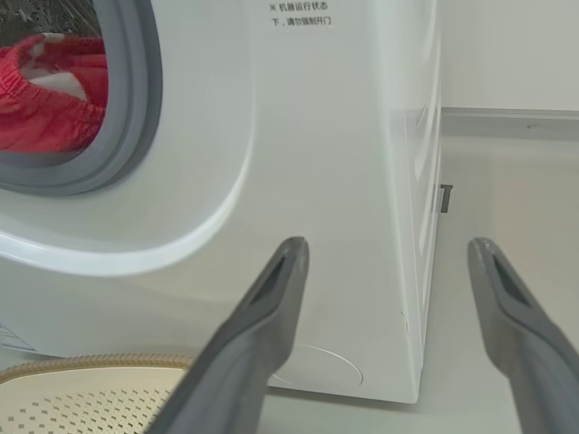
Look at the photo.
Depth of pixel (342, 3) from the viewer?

0.170 m from the camera.

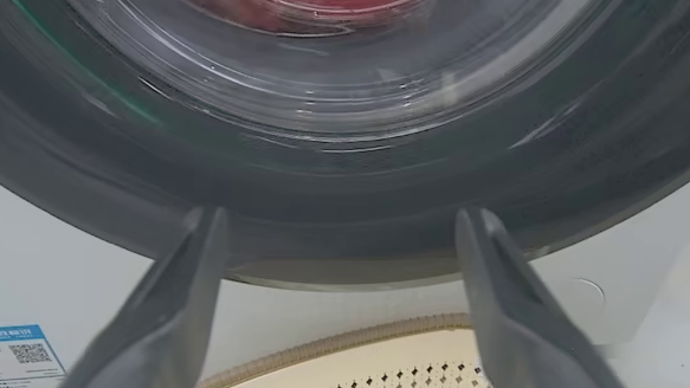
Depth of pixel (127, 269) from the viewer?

0.406 m from the camera.

